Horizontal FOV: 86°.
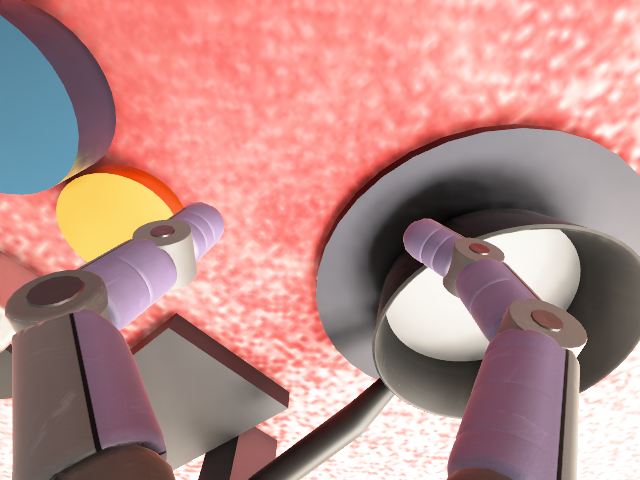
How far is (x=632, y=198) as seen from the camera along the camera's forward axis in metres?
0.207

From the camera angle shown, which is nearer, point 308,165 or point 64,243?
point 308,165

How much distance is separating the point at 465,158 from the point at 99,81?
20.2cm

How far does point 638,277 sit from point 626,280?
0.036 ft

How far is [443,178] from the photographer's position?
20.1cm

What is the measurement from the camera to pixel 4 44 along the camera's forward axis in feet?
0.482

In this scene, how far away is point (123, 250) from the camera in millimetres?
97

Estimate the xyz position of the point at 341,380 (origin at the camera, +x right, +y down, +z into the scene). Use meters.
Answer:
(0.020, 0.128, 0.312)

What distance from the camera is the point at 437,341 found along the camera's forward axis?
26.3 cm

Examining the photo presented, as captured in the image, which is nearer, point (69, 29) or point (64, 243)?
point (69, 29)

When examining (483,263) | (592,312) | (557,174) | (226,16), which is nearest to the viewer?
(483,263)

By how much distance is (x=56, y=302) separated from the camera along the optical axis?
7.6 centimetres

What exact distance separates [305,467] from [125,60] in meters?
0.277

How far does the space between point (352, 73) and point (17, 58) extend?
0.504 ft

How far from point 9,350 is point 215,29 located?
1.019 feet

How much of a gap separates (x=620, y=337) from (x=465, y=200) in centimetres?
13.0

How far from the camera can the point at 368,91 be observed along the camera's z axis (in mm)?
187

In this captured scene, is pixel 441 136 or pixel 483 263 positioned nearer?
pixel 483 263

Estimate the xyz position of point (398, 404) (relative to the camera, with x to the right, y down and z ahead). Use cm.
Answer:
(7.6, 15.8, 32.9)

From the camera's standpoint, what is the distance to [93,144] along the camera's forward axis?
182 millimetres

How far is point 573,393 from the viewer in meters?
0.069

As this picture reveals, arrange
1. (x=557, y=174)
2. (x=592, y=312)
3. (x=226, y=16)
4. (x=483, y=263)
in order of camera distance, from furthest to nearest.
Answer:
(x=592, y=312)
(x=557, y=174)
(x=226, y=16)
(x=483, y=263)

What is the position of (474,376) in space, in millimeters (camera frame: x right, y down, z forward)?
(120, 106, 265)
